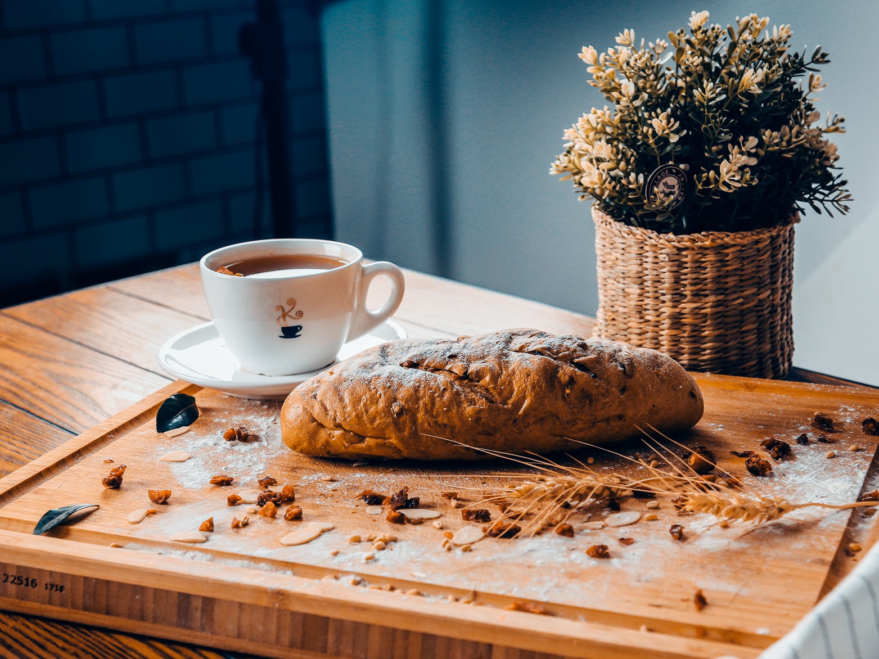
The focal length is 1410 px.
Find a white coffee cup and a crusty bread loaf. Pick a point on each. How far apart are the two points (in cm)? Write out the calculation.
White coffee cup: at (294, 305), depth ~ 90.9 cm
Crusty bread loaf: at (486, 396), depth ~ 82.5 cm
Gap in the image plane ~ 13.8 cm
Depth gap = 90.9 - 82.5 = 8.4 cm
Distance = sqrt(gap in the image plane**2 + depth gap**2) = sqrt(13.8**2 + 8.4**2) = 16.2 cm
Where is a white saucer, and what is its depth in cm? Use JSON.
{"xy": [235, 380], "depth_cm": 91.6}
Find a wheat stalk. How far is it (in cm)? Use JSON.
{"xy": [600, 489], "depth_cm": 78.5}
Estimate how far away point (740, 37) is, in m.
0.917
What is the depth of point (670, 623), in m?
0.689
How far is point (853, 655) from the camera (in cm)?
64.2
